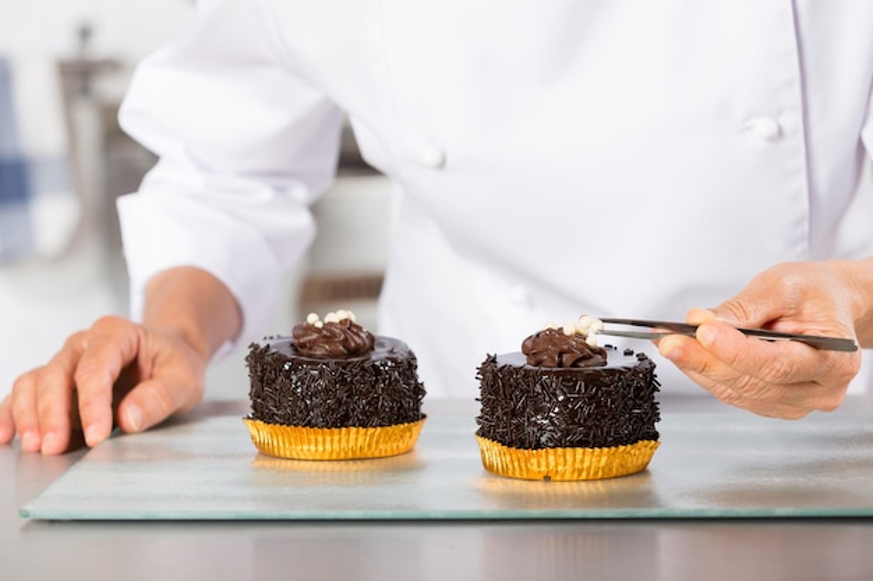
width (the chocolate cake seen at (566,407)) ... 8 cm
true length of the gold foil cupcake wrapper seen at (565,461) ... 8 cm
the fluted paper liner seen at (332,440) size along longest axis ... 8 cm
the metal tongs seen at (750,332) overall length ... 11 cm
the chocolate truffle topping seen at (561,350) len ... 4 cm
